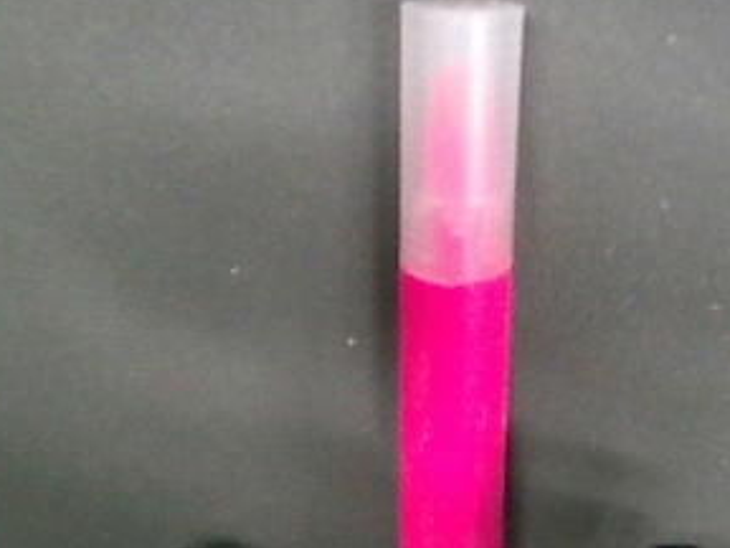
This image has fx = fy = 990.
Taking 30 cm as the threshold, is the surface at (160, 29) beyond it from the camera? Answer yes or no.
no
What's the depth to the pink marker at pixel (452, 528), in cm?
14.3 cm
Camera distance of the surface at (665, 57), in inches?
5.1 in
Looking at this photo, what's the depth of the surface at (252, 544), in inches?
6.4 in
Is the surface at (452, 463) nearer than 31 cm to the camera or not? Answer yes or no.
yes
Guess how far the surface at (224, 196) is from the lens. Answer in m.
0.142 m
